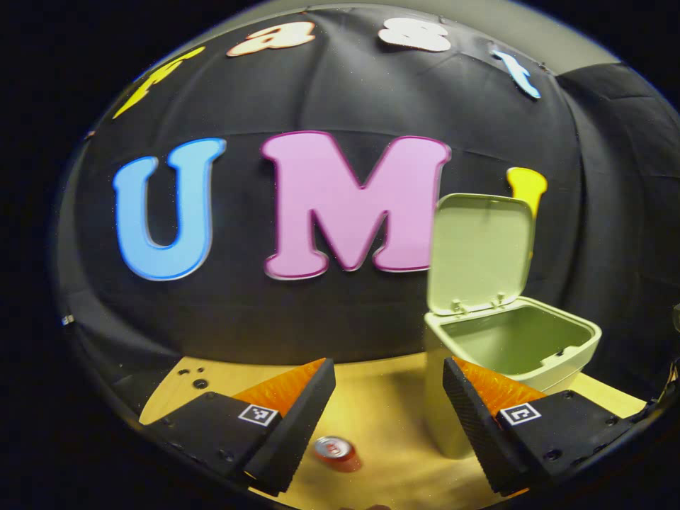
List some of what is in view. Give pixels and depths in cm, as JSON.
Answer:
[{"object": "light wood tabletop", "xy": [383, 397], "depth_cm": 42.1}]

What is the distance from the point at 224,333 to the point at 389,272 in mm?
412

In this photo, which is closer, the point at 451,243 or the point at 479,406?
the point at 479,406

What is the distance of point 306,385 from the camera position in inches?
4.24

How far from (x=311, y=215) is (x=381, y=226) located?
0.132m

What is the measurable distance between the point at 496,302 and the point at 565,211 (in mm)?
460

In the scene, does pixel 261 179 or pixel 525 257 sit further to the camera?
pixel 261 179

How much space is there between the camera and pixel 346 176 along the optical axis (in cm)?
38.6

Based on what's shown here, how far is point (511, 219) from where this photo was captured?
26.9 centimetres

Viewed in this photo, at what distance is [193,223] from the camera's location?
0.378 meters

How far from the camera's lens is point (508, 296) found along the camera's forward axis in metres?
0.305

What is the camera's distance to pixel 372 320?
483 mm

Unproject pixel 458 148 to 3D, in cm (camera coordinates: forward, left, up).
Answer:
(36.9, -22.8, 25.3)

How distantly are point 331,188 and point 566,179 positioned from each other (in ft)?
2.161

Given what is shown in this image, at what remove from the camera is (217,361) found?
0.569 meters

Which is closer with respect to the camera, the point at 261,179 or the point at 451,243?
the point at 451,243

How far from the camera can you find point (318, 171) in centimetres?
38.1

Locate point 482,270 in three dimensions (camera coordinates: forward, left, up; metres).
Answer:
(0.291, -0.213, -0.025)
